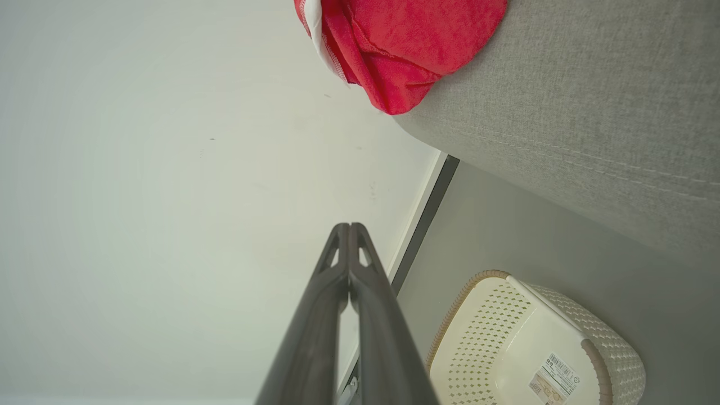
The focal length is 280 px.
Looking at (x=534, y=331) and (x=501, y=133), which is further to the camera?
(x=534, y=331)

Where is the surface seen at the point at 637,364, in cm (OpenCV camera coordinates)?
(35.8, 18.2, 33.0)

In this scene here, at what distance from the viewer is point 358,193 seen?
0.70 m

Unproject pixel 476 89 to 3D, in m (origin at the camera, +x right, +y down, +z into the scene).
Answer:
(0.095, -0.110, 0.223)

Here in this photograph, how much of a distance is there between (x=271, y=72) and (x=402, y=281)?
2.179ft

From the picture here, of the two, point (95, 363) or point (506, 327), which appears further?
point (95, 363)

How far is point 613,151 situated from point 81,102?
2.513ft

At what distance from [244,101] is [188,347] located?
2.457 feet

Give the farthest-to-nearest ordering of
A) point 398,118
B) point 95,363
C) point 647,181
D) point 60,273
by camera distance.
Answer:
point 95,363, point 60,273, point 398,118, point 647,181

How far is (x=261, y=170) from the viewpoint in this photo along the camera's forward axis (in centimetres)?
62.3

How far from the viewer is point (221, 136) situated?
571 millimetres

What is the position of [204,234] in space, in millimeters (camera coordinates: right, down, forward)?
(-382, 28, 666)

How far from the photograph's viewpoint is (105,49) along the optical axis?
0.46 m

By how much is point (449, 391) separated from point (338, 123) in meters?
0.59

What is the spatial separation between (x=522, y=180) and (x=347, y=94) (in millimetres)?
450

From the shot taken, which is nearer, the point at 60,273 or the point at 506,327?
the point at 506,327

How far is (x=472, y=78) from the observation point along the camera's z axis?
0.23 meters

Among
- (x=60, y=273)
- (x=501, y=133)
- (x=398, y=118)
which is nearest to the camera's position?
(x=501, y=133)

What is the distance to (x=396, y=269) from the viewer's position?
0.83 metres

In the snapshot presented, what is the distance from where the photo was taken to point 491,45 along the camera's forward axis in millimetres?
201

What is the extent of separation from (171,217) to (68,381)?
2.284 ft

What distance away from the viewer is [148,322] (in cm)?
74.8

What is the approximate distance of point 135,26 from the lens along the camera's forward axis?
453 millimetres
